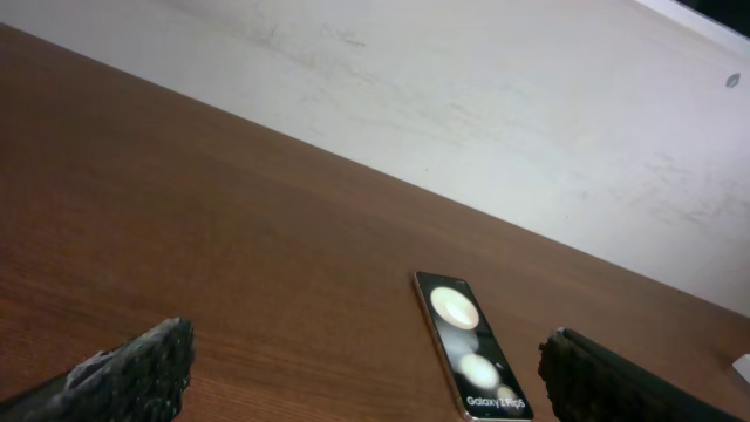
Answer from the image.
### What left/right and up/down correction puts the phone at (485, 387) dead ahead of the jaws?
right by 9.5 cm / down by 20.7 cm

### How far from the camera would you say the phone at (485, 387) is?
about 32.6 cm

